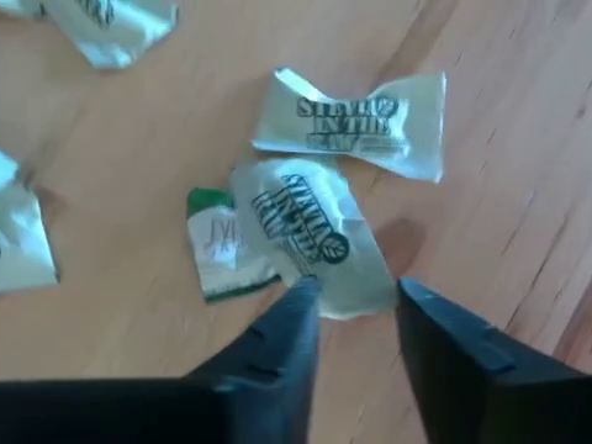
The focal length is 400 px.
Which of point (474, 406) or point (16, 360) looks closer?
point (474, 406)

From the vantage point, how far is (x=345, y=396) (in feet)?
0.421

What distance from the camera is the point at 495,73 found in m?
0.136

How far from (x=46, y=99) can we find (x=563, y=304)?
0.187 metres

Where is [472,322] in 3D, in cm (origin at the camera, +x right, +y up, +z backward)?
(3.4, -2.0, -7.5)

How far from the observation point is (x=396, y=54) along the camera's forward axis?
0.137 metres

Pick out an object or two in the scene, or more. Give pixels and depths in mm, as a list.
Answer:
- crinkled packet (311,234): 110 mm

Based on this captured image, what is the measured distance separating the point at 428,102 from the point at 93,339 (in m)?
0.134

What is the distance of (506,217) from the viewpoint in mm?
132

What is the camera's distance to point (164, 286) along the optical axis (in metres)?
0.131

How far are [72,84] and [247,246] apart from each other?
80 millimetres

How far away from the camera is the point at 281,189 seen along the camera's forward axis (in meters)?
0.114

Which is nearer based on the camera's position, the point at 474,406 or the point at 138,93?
the point at 474,406

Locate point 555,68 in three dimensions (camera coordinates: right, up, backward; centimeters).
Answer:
(9.3, 5.5, -13.6)

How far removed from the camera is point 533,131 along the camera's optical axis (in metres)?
0.135

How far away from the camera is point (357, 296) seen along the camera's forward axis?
4.24 inches

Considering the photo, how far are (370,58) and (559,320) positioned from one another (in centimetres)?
11.1
